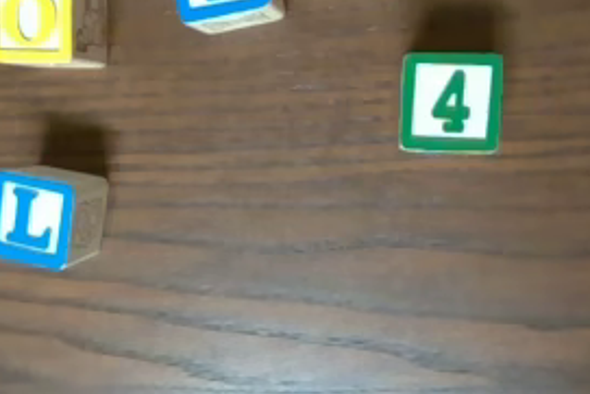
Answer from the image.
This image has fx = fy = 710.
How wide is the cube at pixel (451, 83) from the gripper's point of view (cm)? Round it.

3 centimetres

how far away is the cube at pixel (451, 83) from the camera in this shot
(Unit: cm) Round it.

22 centimetres

